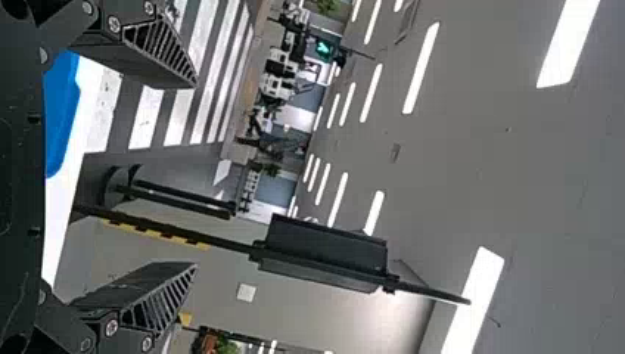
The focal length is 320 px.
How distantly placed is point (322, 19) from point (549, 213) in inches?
307.66

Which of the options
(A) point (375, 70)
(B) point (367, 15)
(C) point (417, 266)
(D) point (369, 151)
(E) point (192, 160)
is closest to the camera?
(C) point (417, 266)

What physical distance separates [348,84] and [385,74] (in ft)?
7.21

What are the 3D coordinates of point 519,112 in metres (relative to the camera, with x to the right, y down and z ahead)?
(1.450, -0.439, 2.226)

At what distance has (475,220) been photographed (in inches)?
93.05

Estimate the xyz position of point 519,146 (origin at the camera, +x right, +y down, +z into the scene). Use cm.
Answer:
(139.2, -19.2, 213.8)

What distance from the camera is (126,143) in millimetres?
2248

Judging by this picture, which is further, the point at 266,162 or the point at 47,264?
the point at 266,162

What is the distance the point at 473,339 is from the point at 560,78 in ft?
5.67

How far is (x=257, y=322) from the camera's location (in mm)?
2378

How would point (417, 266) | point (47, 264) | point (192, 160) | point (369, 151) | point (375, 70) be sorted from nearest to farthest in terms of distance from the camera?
point (47, 264), point (417, 266), point (192, 160), point (369, 151), point (375, 70)

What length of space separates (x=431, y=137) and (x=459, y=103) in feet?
1.59

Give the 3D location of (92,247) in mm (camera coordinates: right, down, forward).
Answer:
(-1489, 484, 2130)

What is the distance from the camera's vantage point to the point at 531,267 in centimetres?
179.4

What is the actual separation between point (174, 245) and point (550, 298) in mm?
2295

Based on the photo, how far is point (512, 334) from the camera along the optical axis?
1788mm

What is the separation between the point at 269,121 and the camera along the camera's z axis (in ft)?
24.26

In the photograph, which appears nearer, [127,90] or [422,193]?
[127,90]

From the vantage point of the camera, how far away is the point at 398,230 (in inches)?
138.91

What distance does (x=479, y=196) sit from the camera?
2.39 metres

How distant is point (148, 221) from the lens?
5.280 feet

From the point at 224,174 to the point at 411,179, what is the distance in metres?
4.36

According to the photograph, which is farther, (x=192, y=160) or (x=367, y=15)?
(x=367, y=15)
